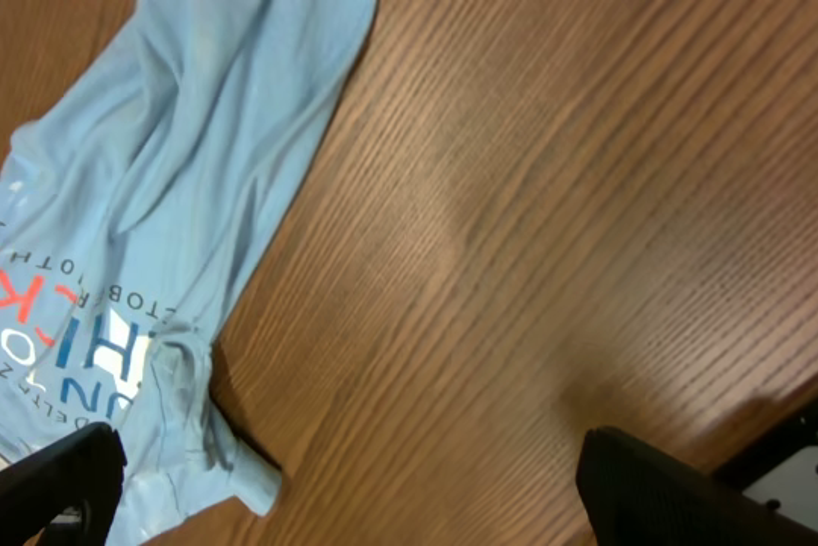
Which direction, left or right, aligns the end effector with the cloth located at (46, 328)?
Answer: left
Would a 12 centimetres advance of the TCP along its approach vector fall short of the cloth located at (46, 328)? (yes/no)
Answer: Yes
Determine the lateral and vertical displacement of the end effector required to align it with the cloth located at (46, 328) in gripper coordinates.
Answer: 26.1 centimetres to the left / 14.6 centimetres down
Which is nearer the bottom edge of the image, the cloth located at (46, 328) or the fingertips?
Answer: The fingertips
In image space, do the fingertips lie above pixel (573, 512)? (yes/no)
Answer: Yes
